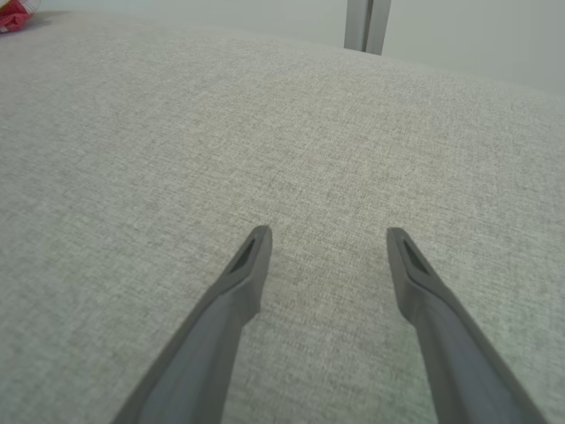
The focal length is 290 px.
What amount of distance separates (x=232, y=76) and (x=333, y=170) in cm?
12.4

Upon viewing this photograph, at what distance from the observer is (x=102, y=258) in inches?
4.63

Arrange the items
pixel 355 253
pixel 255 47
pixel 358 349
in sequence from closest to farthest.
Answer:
pixel 358 349, pixel 355 253, pixel 255 47

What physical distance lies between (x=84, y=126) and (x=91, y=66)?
9.6 cm

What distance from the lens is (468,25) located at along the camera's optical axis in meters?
0.44

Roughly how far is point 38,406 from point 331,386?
8.5 centimetres

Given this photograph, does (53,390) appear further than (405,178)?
No

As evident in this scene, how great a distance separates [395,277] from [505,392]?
0.136ft

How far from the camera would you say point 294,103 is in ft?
0.61

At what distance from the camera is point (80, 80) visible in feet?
0.72

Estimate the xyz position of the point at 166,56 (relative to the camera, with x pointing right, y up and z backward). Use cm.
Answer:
(-9.5, 12.8, -24.8)

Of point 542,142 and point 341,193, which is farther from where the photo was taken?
point 542,142

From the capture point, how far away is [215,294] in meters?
0.08

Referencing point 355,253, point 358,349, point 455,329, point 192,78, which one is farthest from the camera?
point 192,78

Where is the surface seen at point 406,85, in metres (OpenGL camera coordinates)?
(0.094, 0.096, -0.208)

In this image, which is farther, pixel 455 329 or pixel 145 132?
pixel 145 132

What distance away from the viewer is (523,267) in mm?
101

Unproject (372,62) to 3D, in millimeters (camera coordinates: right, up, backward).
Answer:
(77, 128, -241)

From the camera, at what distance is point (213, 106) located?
18.5 cm

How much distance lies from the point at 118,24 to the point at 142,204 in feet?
0.97

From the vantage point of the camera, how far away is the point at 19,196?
143 mm

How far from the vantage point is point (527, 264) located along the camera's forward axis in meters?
0.10

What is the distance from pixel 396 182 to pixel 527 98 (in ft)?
0.55
